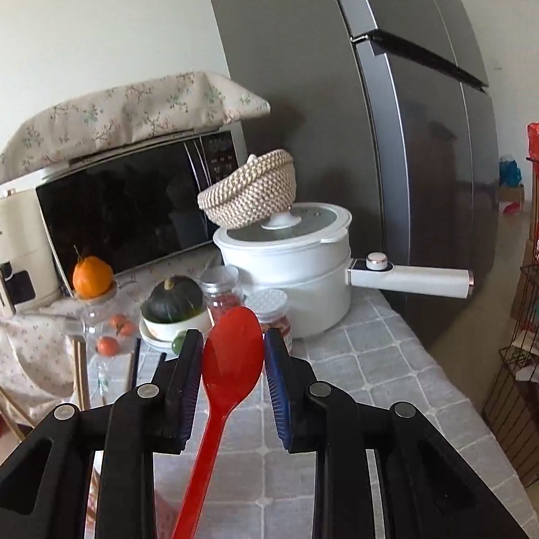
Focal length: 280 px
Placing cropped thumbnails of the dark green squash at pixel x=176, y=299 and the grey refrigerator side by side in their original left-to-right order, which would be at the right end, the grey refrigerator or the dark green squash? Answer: The grey refrigerator
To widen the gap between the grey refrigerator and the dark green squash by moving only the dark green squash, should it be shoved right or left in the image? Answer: Left
